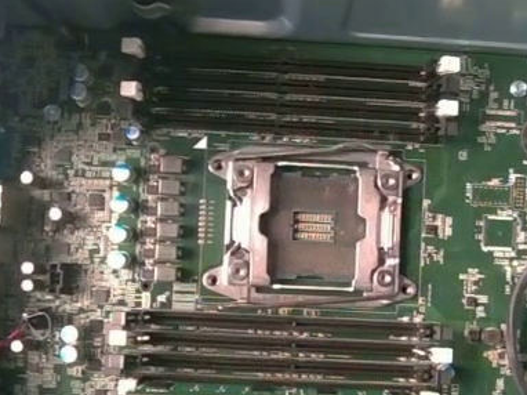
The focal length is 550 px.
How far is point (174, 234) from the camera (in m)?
0.261
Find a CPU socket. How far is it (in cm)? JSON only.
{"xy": [308, 227], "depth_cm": 26.5}
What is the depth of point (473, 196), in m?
0.270
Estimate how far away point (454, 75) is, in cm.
25.6
